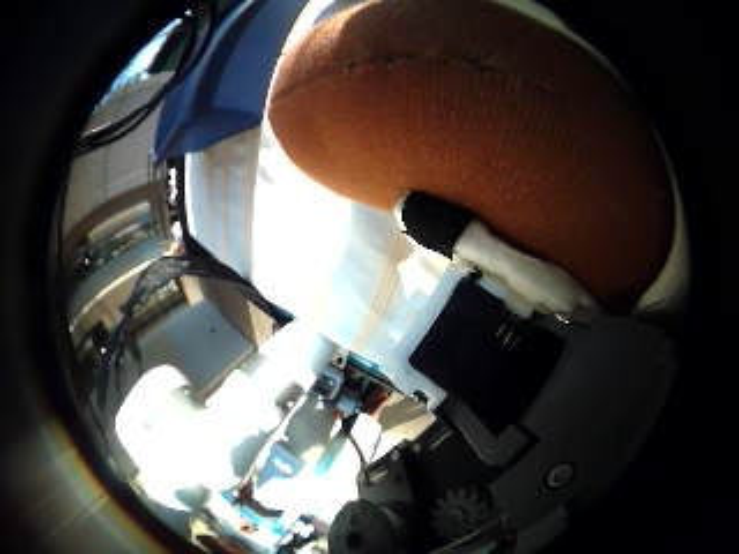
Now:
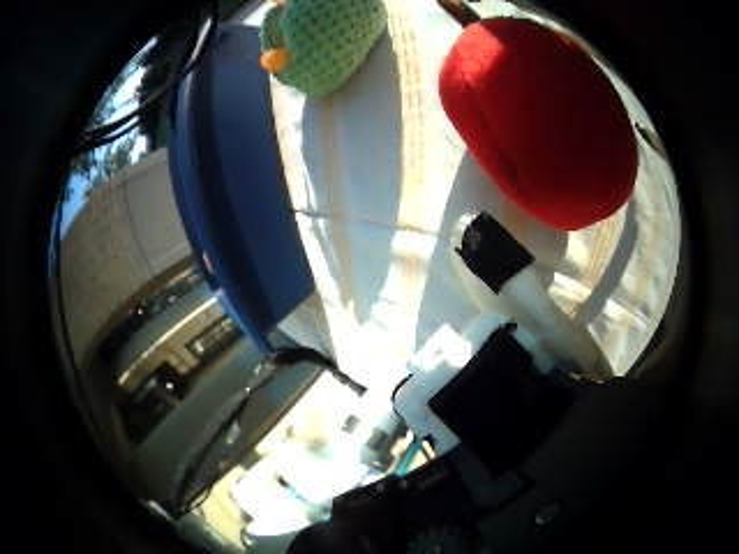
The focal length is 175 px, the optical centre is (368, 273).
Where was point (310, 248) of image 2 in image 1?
[276, 80]
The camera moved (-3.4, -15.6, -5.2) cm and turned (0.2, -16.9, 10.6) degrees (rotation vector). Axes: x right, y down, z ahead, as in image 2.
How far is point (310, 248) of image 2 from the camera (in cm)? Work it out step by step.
Match in image 1: (276, 80)
Lens distortion: too large to triangulate
Depth by eye ≈ 18.4 cm
